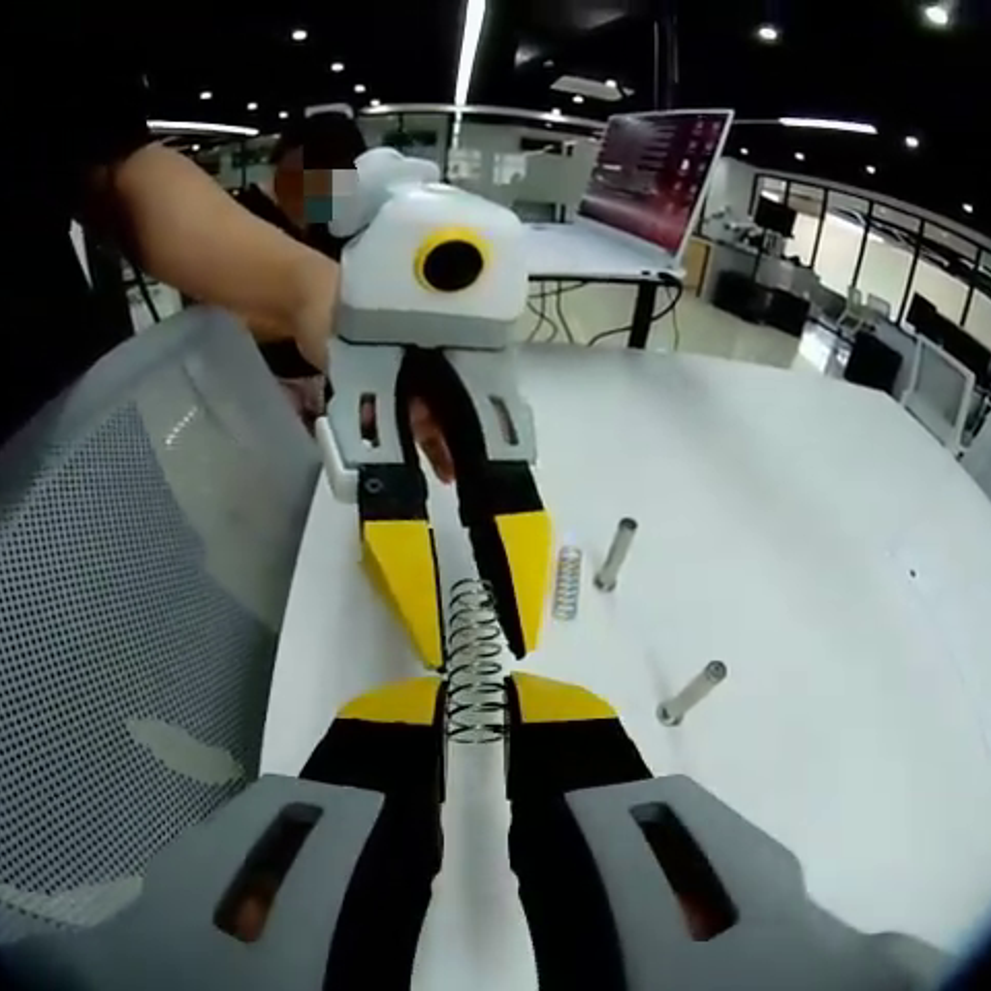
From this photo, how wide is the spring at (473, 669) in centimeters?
1.7
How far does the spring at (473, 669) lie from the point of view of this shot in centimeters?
12.6
